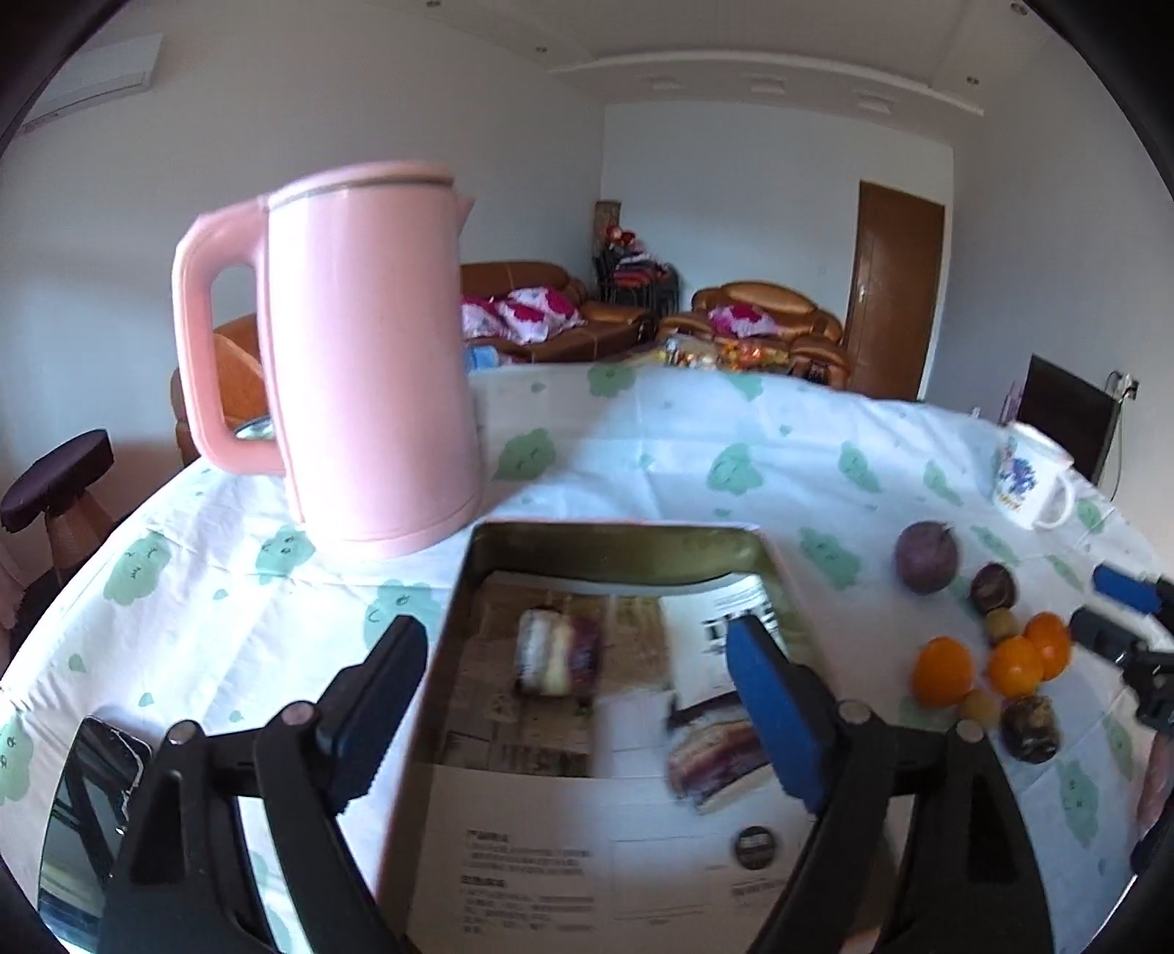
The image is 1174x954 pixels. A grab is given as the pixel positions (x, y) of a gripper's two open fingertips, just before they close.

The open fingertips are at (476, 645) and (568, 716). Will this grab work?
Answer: No

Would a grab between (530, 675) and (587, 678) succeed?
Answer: No

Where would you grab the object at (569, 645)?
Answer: [[497, 671], [621, 681]]

